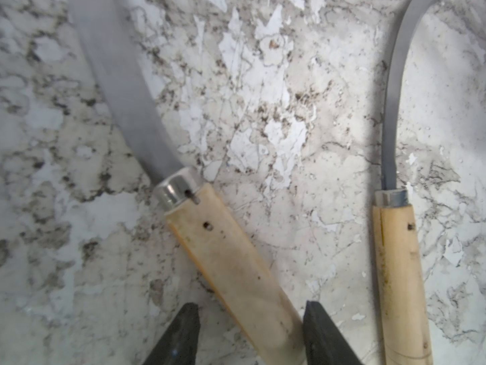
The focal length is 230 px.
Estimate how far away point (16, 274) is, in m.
0.076
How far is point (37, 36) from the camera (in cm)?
7.6
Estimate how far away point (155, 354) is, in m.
0.064
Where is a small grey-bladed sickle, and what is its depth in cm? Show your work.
Location: (105, 42)
Endpoints: (100, 85), (140, 70)
Size in the image = √((140 − 100)² + (85 − 70)²) = 43 px
Physical size ≈ 1.5 cm
Distance from the camera = focal length × physical size ÷ size in the image = 230 × 1.5 ÷ 43 = 8.0 cm
